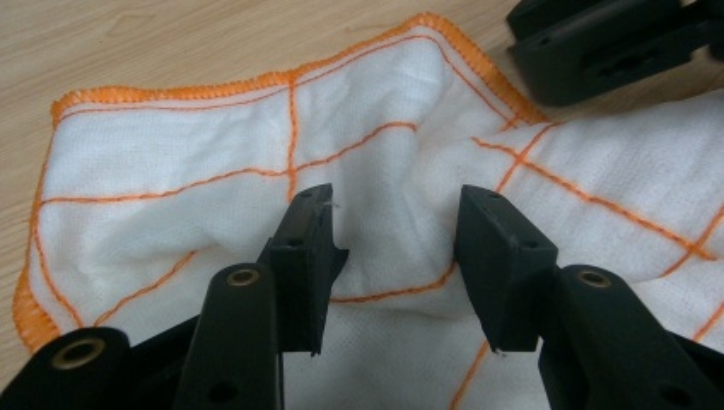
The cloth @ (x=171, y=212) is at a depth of 11 centimetres.
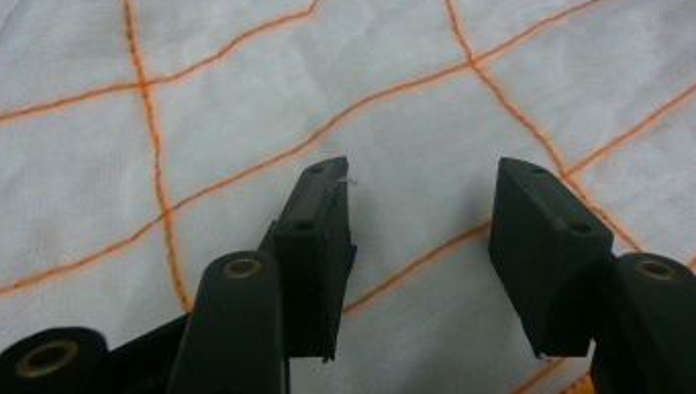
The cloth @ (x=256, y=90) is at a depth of 13 centimetres.
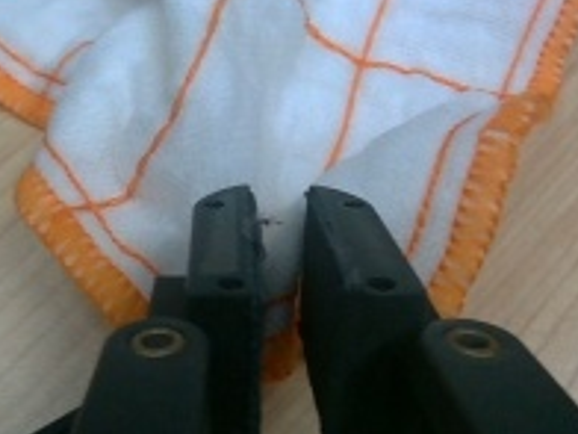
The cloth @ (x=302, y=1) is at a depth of 14 centimetres.
